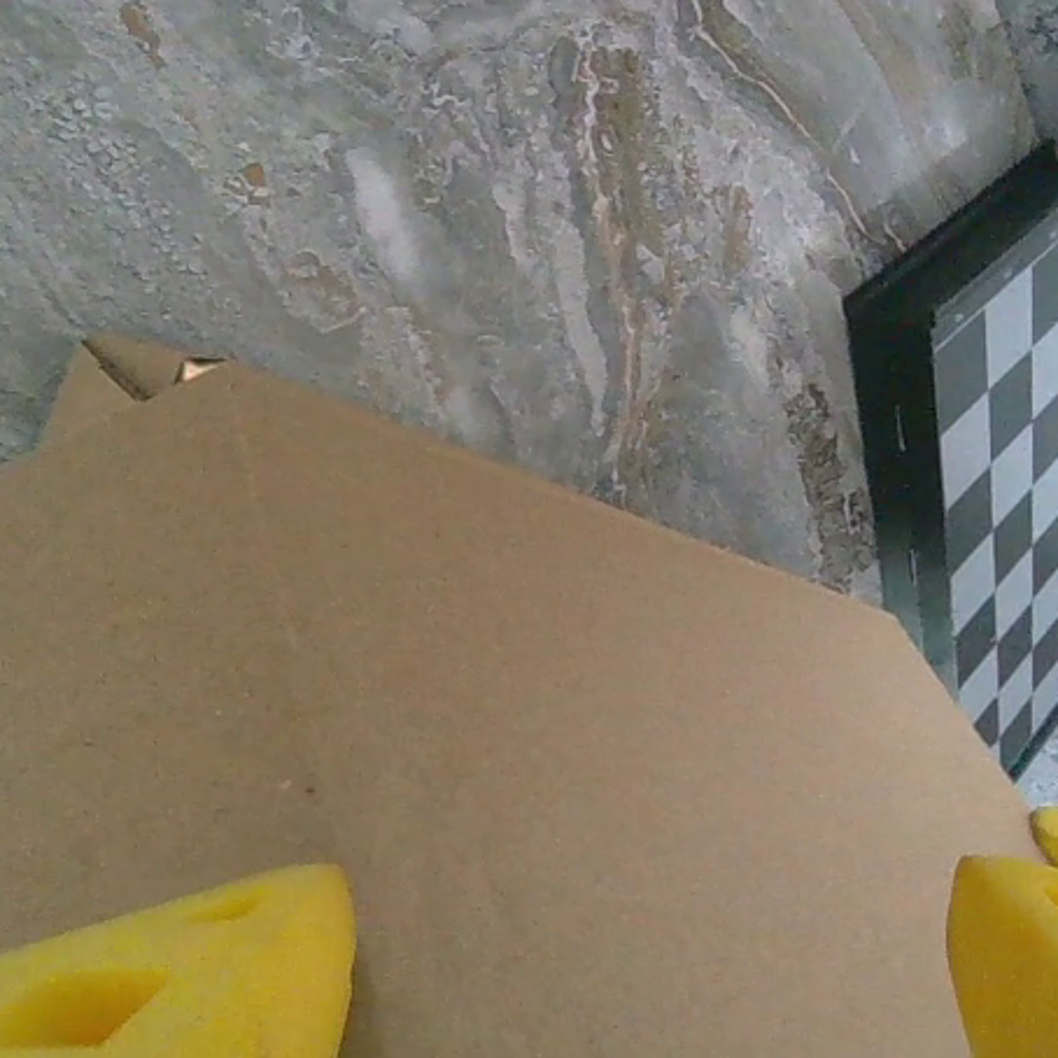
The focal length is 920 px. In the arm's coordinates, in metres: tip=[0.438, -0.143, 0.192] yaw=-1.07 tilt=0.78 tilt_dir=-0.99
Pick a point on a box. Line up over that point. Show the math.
Box: pixel (453, 700)
Going straight down, the gripper lands at: (455, 769)
Offset right in the image ≈ 0.007 m
Offset up in the image ≈ 0.003 m
Image right, in the arm's axes = (cos(yaw), sin(yaw)) = (cos(-1.07), sin(-1.07)) = (0.480, -0.877)
Image up, in the arm's axes = (-sin(yaw), cos(yaw)) = (0.877, 0.480)
Move = offset right * image right + offset up * image up = 0.007 * (0.480, -0.877) + 0.003 * (0.877, 0.480) = (0.006, -0.005) m
Target = tip + move = (0.438, -0.143) + (0.006, -0.005) = (0.444, -0.148) m
Distance to move = sqrt(0.006^2 + (-0.005)^2) = 0.008 m
Lined up before the move (within 0.02 m)? 0.008 < 0.02, so yes
